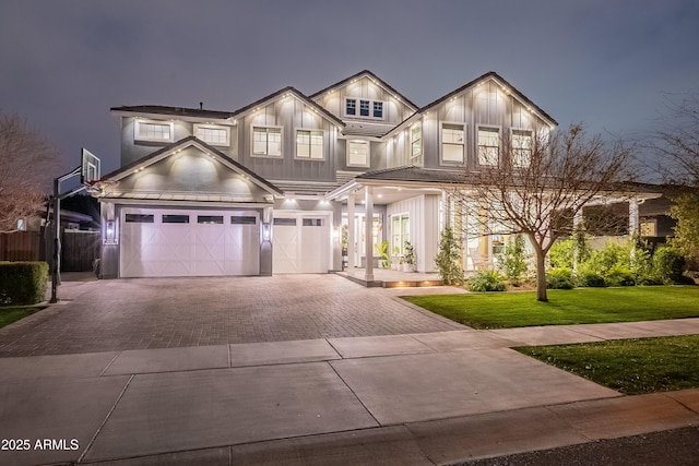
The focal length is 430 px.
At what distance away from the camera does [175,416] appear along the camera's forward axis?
414cm

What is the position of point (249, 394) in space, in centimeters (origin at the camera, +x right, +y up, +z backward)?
(-111, -179, -475)

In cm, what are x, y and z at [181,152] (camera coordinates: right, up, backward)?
(-661, 319, -1692)

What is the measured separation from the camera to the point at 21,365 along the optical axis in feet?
18.5

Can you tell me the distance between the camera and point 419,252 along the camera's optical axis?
56.9 ft

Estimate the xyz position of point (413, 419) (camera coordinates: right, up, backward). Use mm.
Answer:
(619, -1810, -4160)

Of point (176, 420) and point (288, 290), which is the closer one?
point (176, 420)

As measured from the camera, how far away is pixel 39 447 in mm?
3555

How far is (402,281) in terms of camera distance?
14.5 m

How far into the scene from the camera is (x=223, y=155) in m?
17.1

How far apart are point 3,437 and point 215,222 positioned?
46.2 feet

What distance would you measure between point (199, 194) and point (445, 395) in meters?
14.4

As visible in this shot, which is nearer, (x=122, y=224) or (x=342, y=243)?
(x=122, y=224)

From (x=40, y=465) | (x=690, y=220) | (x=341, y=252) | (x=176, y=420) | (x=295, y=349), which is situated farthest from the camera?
(x=341, y=252)

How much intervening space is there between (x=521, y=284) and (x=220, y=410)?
482 inches

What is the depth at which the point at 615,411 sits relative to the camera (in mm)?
4465

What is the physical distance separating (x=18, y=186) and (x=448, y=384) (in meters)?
18.5

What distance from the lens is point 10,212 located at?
55.2 ft

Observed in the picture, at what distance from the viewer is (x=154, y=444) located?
142 inches

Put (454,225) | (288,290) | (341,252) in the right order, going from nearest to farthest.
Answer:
(288,290) → (454,225) → (341,252)

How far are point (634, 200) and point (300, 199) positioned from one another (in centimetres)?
1297

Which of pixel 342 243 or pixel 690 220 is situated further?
pixel 342 243

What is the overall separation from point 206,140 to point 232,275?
645cm
